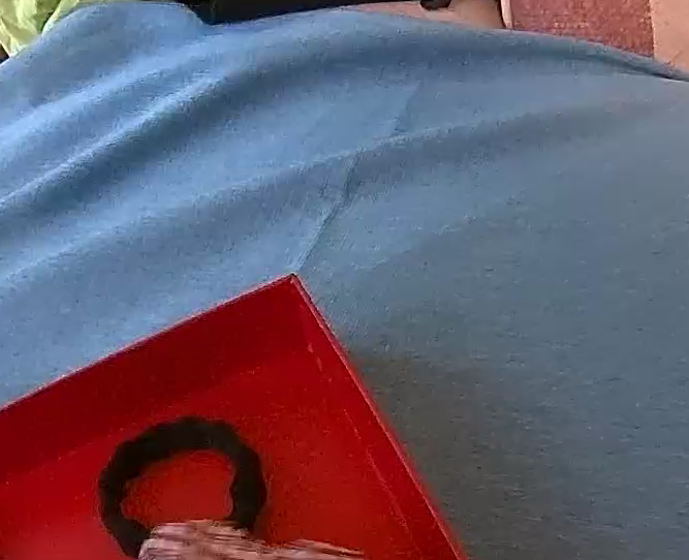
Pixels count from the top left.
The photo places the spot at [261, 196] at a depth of 0.301m.
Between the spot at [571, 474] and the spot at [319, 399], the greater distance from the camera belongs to the spot at [319, 399].
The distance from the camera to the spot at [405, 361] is 0.228m.
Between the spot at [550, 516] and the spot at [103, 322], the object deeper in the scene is the spot at [103, 322].
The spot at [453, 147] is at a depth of 0.314m.
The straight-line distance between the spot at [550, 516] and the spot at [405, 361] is 0.078m.
